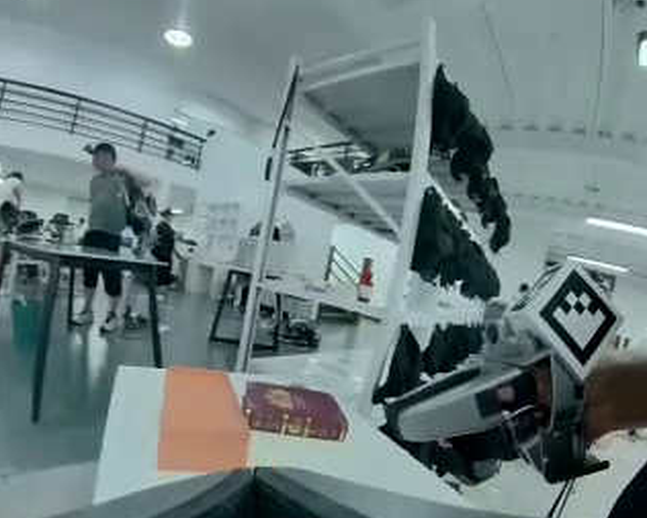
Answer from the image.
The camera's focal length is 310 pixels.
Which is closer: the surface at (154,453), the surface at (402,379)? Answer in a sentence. The surface at (154,453) and the surface at (402,379) differ in depth, and the closer of them is the surface at (154,453).
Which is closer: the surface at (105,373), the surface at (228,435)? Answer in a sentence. The surface at (105,373) and the surface at (228,435) differ in depth, and the closer of them is the surface at (228,435).
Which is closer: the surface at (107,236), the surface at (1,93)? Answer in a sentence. The surface at (107,236) and the surface at (1,93) differ in depth, and the closer of them is the surface at (107,236).
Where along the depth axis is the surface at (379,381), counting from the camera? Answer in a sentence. From the viewpoint of this photo, the surface at (379,381) is 917 mm away.
